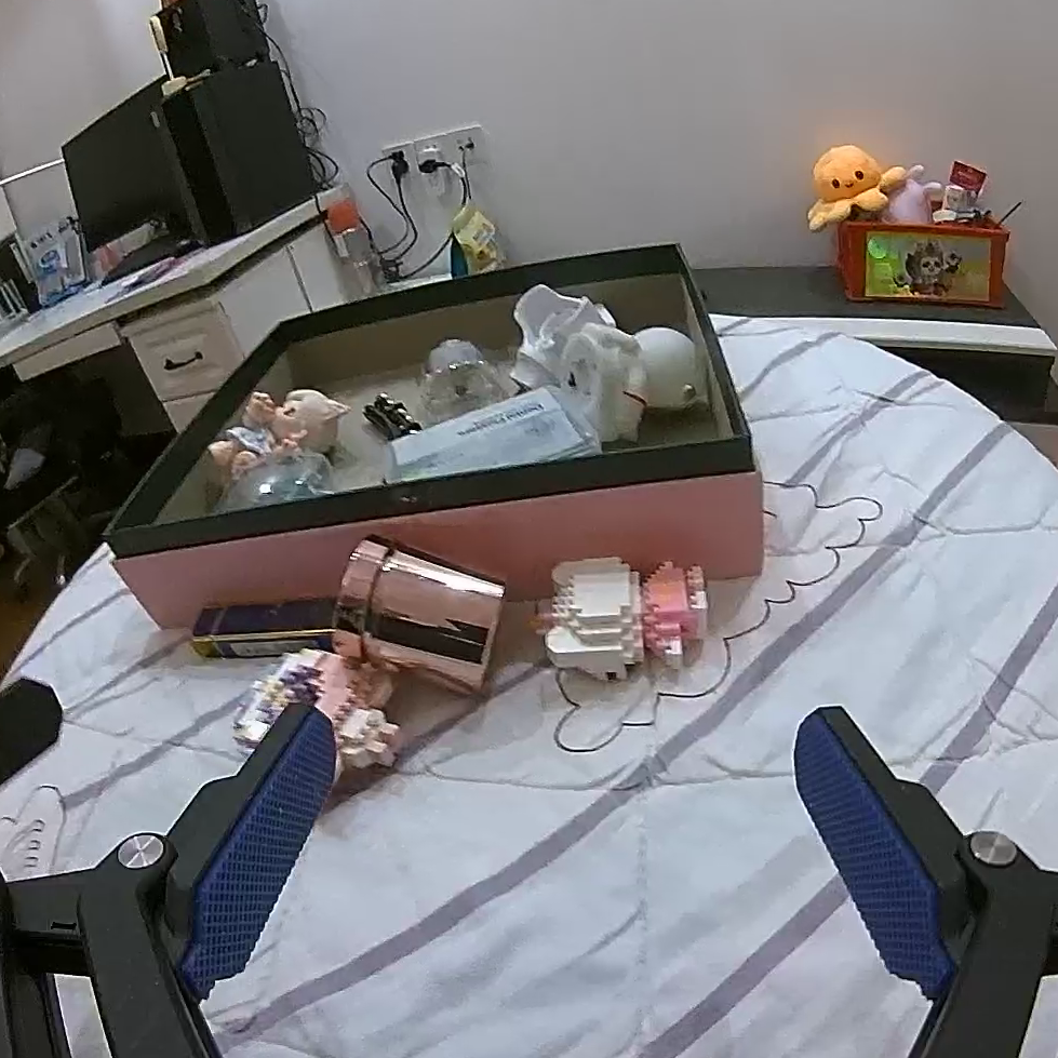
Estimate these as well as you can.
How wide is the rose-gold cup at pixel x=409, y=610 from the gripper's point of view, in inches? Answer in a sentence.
From the image, the width of the rose-gold cup at pixel x=409, y=610 is estimated at 2.1 inches.
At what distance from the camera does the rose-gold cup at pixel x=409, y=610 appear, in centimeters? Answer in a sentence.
Seen from the camera, the rose-gold cup at pixel x=409, y=610 lies at a depth of 20.8 centimeters.
